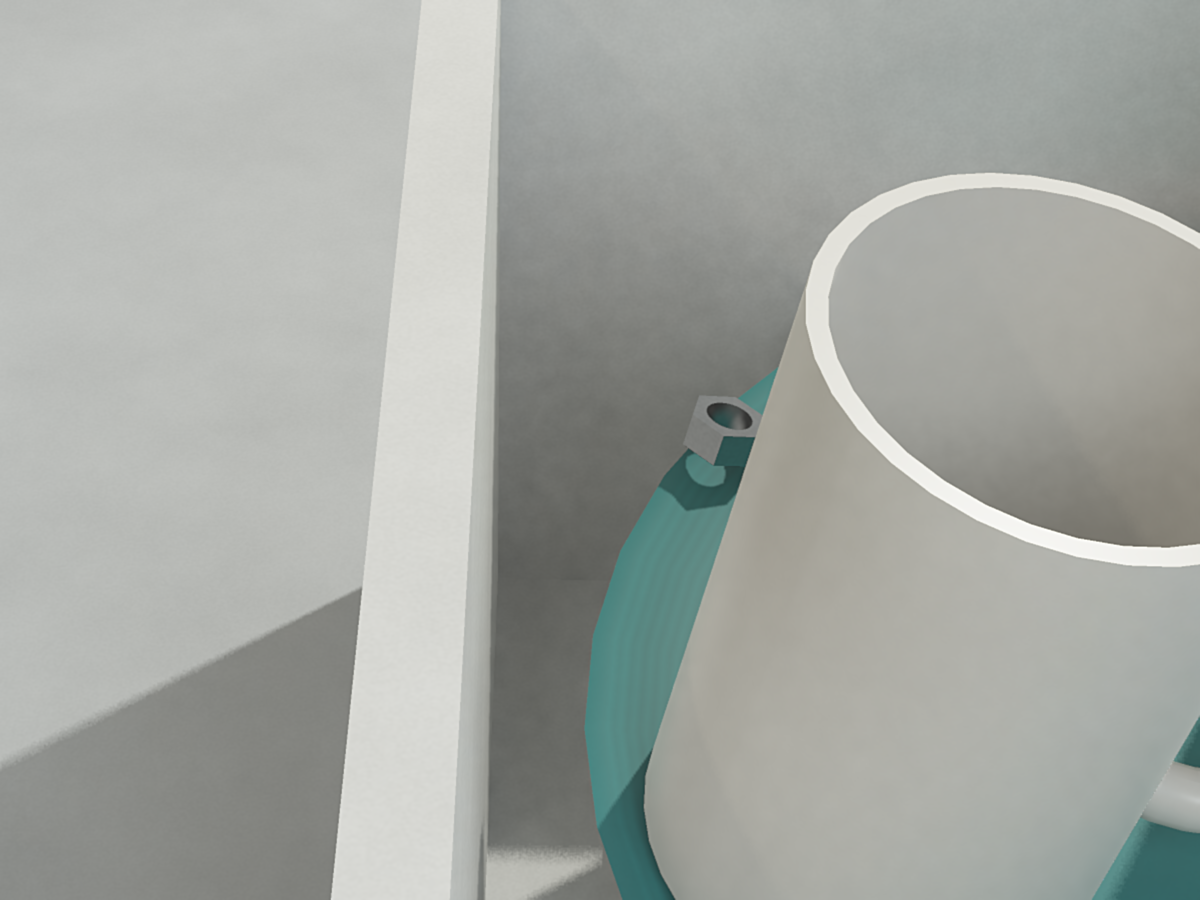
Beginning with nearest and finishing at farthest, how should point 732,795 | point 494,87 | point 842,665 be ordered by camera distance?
1. point 842,665
2. point 732,795
3. point 494,87

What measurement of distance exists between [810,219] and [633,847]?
0.525ft

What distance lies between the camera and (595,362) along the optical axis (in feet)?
1.688

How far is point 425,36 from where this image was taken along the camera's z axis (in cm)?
41.7

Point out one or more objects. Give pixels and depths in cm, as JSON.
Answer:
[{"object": "nut", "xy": [722, 430], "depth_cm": 43.1}]

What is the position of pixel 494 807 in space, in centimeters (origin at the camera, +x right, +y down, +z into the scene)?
(-2.2, 7.5, 50.3)

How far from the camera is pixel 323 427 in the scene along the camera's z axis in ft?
1.967

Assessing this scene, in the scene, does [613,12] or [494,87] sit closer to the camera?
[494,87]

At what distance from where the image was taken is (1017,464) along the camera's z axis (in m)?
0.373

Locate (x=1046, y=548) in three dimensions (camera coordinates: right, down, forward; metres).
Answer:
(0.054, 0.012, 0.288)

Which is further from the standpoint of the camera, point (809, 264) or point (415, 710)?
point (809, 264)

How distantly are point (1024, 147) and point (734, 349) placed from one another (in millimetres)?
76

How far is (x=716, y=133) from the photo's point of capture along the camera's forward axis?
1.565 feet

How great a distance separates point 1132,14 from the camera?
460 mm

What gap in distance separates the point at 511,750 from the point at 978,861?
19.6cm

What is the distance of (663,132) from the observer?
1.564 feet

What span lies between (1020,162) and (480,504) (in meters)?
0.160

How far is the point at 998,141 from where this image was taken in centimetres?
47.8
